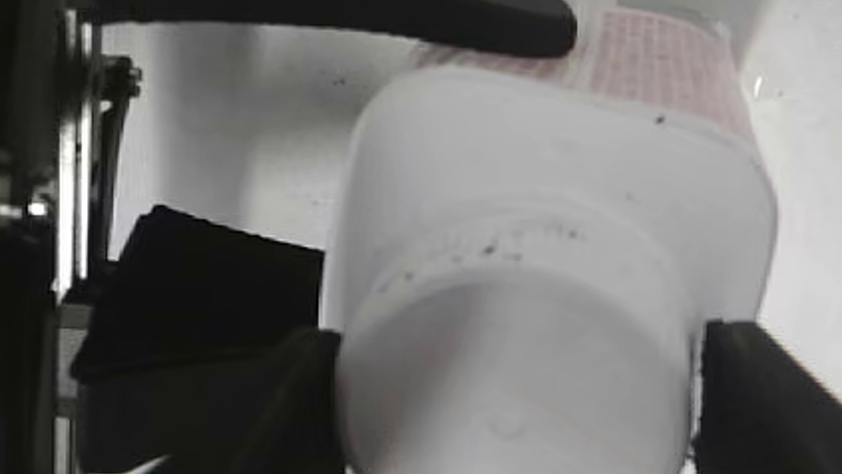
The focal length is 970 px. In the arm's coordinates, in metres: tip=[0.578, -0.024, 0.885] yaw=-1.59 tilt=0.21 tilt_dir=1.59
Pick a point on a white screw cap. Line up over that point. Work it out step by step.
White screw cap: pixel (514, 419)
Where the gripper would land: (524, 398)
Error right in the picture ≈ 0.002 m
Error up in the picture ≈ 0.010 m (as if seen from straight overhead; perspective puts the point's pixel below the landing spot)
Picture right, in the arm's axes = (cos(yaw), sin(yaw)) = (cos(-1.59), sin(-1.59)) = (-0.019, -1.000)
Picture up, in the arm's axes = (-sin(yaw), cos(yaw)) = (1.000, -0.019)
Move = error right · picture right + error up · picture up = 0.002 · (-0.019, -1.000) + 0.010 · (1.000, -0.019) = (0.010, -0.002) m
Goal = tip + move = (0.578, -0.024) + (0.010, -0.002) = (0.588, -0.026) m
Length of the move = √(0.010² + (-0.002)²) = 0.010 m
Lined up to begin with (within 0.02 m)? 0.010 < 0.02, so yes
